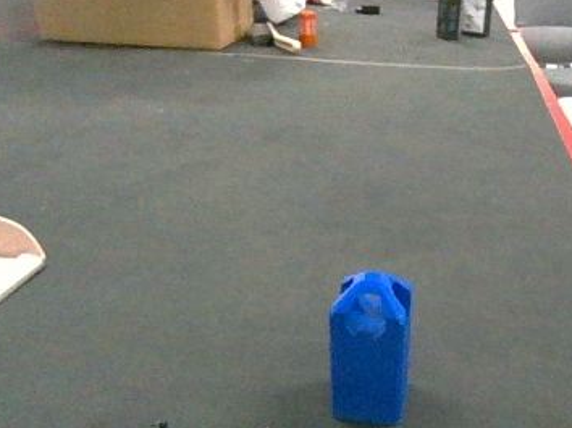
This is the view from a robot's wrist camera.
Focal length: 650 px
<question>Report the depth value at the point at 188,130. Use centimeters.</question>
<answer>103.1 cm.</answer>
<question>Report the depth value at the point at 115,228. Use centimeters.</question>
<answer>70.7 cm.</answer>
<question>Report the depth value at the point at 559,406. Use centimeters.</question>
<answer>40.3 cm.</answer>
<question>Report the depth value at the point at 351,289. Use centimeters.</question>
<answer>37.7 cm.</answer>
<question>Report the depth value at the point at 256,260. Use centimeters.</question>
<answer>62.6 cm.</answer>
<question>Report the depth value at the point at 28,281. Use centimeters.</question>
<answer>60.4 cm.</answer>
<question>So how far away from us is the point at 330,151 in this picture? Use centimeters.</question>
<answer>93.0 cm.</answer>
<question>How much distance lies between the point at 330,151 and the point at 115,228, point to point? Use centimeters.</question>
<answer>34.3 cm.</answer>
